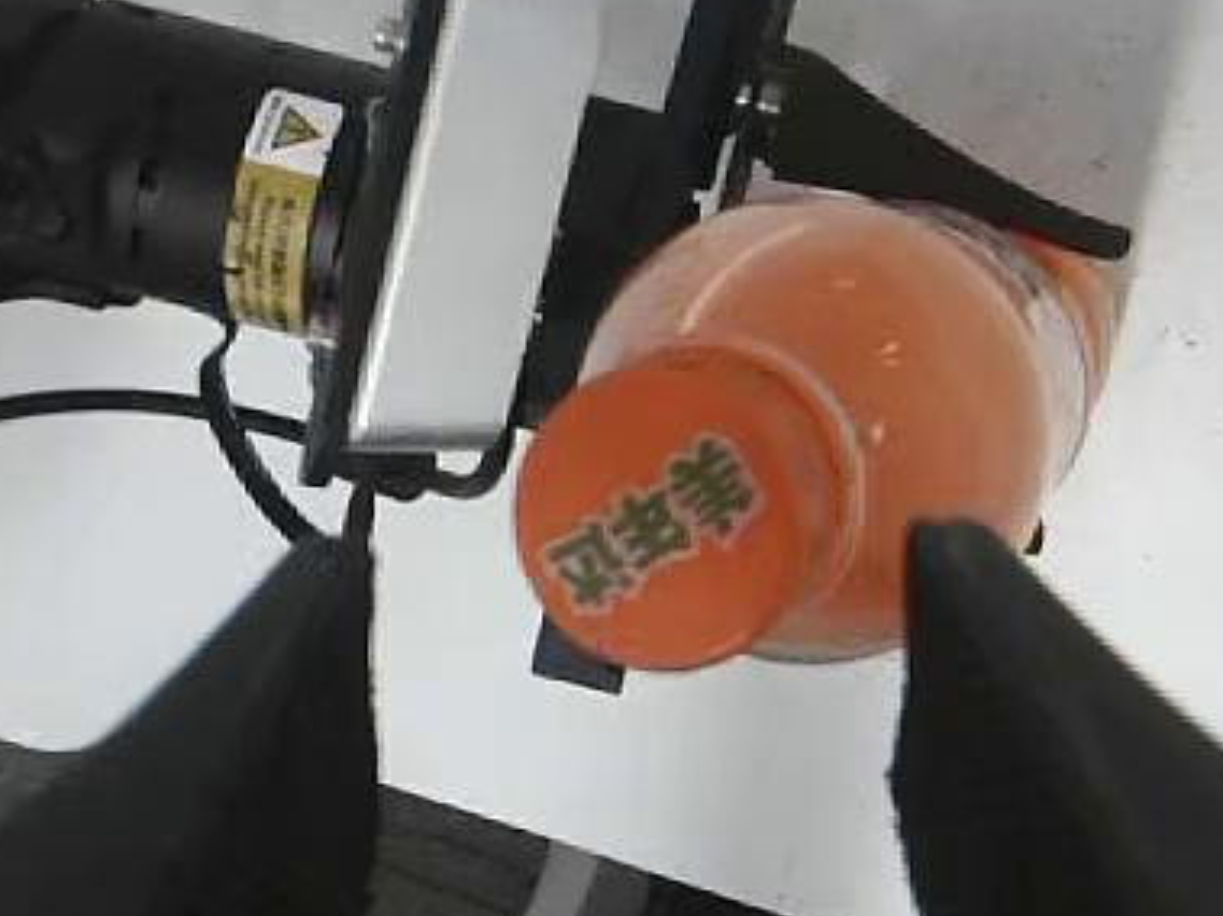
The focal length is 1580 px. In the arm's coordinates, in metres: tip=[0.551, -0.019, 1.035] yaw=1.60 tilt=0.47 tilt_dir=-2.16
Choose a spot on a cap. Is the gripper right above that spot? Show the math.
Cap: pixel (663, 507)
Spot straight below the gripper: (734, 557)
Gap right in the image ≈ -0.007 m
Gap up in the image ≈ 0.003 m
Image right, in the arm's axes = (cos(yaw), sin(yaw)) = (cos(1.60), sin(1.60)) = (-0.029, 1.000)
Image up, in the arm's axes = (-sin(yaw), cos(yaw)) = (-1.000, -0.029)
Move = gap right × image right + gap up × image up = -0.007 × (-0.029, 1.000) + 0.003 × (-1.000, -0.029) = (-0.003, -0.007) m
Target = tip + move = (0.551, -0.019) + (-0.003, -0.007) = (0.548, -0.026) m
Length of the move = √((-0.003)² + (-0.007)²) = 0.008 m
Lined up (within 0.02 m)? 0.008 < 0.02, so yes
